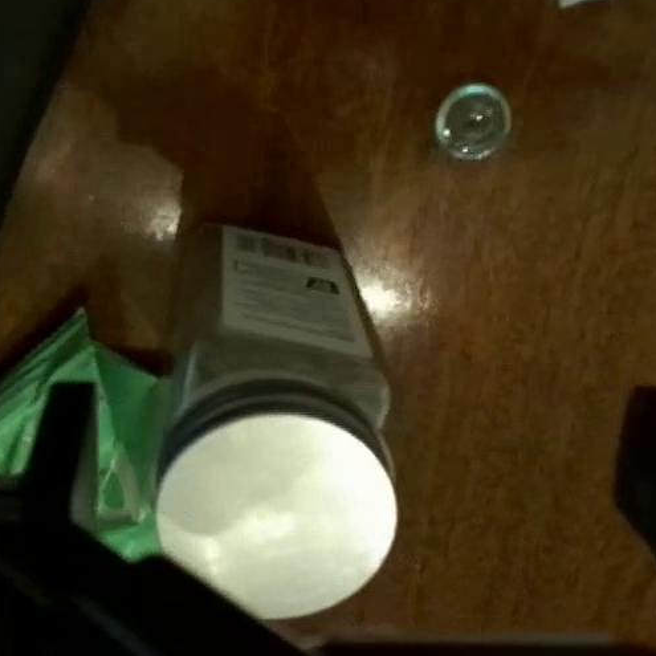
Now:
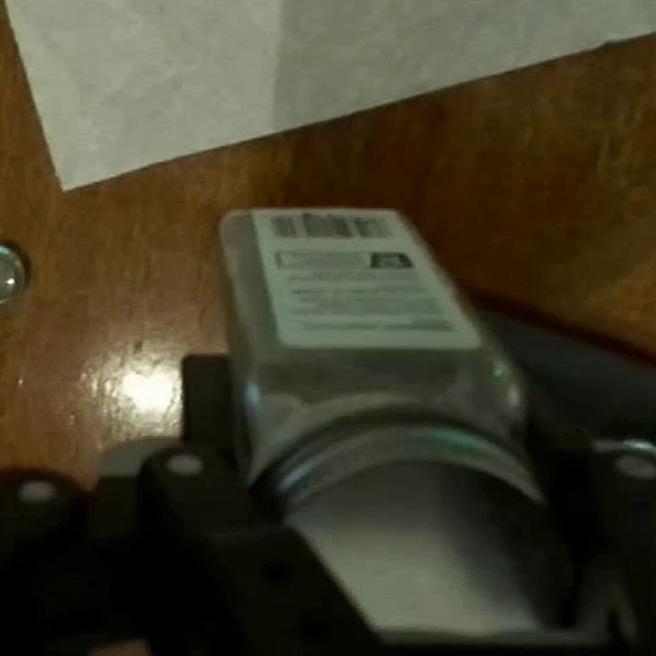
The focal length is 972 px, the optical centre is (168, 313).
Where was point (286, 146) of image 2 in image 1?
out of view
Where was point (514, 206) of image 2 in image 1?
out of view
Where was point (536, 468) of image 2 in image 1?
on the gripper
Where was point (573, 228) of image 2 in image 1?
out of view
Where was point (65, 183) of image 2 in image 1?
out of view
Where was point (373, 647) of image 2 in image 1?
on the gripper
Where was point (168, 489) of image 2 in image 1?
on the gripper
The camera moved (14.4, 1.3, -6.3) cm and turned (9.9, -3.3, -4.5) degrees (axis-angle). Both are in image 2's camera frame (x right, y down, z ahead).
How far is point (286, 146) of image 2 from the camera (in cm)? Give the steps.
Match in image 1: out of view, so can't triangulate
Depth by eye ≈ 28.8 cm
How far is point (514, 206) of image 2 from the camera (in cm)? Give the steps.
Match in image 1: out of view, so can't triangulate
Depth by eye ≈ 28.4 cm
